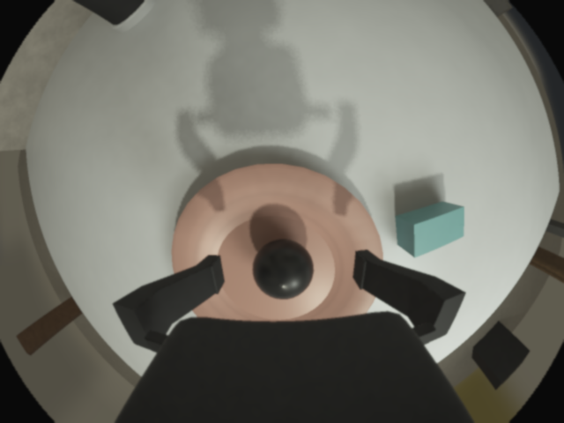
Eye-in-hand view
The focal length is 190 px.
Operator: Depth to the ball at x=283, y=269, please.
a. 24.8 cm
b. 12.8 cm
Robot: b.
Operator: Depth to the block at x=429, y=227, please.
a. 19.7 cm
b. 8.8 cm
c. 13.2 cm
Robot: c.
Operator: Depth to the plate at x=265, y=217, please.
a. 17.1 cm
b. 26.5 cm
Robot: a.
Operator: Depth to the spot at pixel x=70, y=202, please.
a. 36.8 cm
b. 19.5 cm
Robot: b.
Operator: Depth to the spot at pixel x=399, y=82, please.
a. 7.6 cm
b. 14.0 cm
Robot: b.
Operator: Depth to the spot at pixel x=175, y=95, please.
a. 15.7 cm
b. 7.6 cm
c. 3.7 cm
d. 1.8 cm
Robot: a.
